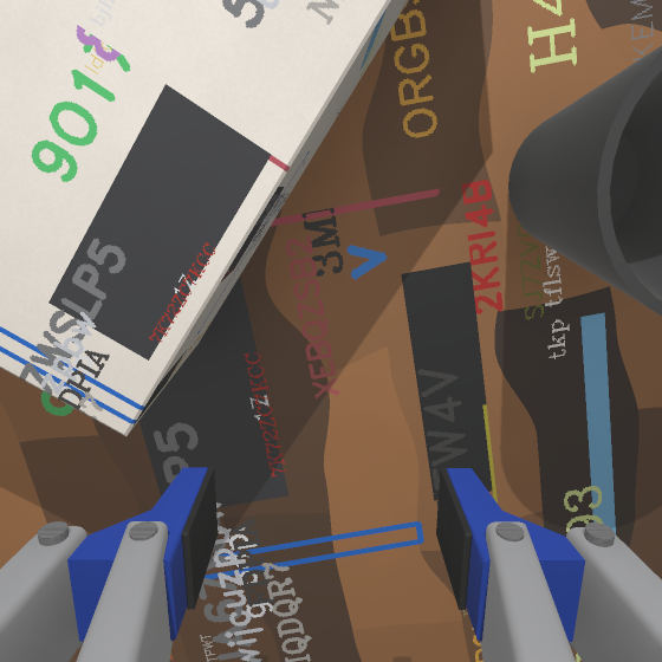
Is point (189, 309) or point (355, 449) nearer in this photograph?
point (189, 309)

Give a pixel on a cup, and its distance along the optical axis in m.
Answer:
(579,180), 0.139 m

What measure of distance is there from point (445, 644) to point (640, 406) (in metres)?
0.152

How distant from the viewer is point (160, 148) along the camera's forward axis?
12.7cm

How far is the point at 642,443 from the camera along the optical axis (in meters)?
0.250

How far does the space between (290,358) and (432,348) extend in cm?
6.1

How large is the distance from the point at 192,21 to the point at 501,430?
7.90 inches

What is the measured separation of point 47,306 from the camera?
13.5 centimetres

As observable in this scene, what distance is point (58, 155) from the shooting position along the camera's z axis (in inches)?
4.98

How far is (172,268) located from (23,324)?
4.0 centimetres

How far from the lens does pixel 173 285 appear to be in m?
0.135

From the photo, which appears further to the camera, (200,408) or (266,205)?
(200,408)

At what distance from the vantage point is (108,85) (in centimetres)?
12.3

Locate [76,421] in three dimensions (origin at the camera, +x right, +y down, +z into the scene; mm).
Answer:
(-112, 40, 241)

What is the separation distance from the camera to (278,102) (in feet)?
0.409

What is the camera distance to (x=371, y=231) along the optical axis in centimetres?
22.3

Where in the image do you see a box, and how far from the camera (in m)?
(151, 173), 0.128 m

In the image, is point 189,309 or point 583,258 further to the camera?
point 583,258

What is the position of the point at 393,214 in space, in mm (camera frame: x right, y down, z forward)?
(25, -47, 221)
